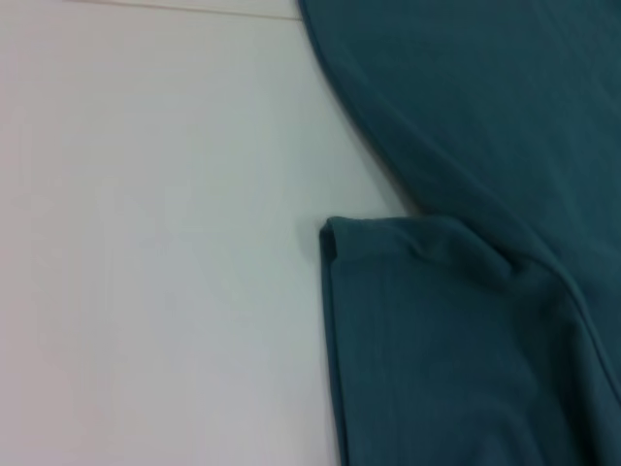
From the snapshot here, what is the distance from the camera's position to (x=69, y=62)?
252 millimetres

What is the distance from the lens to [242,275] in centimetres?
22.4

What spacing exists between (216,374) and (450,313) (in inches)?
3.81

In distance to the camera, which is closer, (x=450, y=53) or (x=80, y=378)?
(x=80, y=378)

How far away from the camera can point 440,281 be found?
24.4 cm

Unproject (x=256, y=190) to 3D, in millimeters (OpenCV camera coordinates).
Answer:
(-20, -19, 246)

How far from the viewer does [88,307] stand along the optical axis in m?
0.202

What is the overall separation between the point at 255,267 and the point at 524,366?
4.42 inches

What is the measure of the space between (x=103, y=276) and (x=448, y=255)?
13.8 cm

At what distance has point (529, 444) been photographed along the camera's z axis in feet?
0.717

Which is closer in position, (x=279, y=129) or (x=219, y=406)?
(x=219, y=406)

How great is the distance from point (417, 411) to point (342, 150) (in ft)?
0.392

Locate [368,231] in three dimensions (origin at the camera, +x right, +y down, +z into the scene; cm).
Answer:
(2.6, -0.2, 24.1)

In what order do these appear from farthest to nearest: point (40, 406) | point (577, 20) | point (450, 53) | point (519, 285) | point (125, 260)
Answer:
point (577, 20), point (450, 53), point (519, 285), point (125, 260), point (40, 406)

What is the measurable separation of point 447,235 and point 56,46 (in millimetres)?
185

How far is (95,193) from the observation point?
0.737 feet

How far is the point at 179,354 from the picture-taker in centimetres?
20.2

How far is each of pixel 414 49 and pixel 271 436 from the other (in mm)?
218

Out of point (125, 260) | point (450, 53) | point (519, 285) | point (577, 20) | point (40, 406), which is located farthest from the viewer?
point (577, 20)

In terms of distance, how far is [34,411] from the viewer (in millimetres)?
182

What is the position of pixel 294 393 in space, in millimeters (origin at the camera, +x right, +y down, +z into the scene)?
(-4, 55, 207)

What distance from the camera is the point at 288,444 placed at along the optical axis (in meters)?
0.198

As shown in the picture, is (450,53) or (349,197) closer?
(349,197)
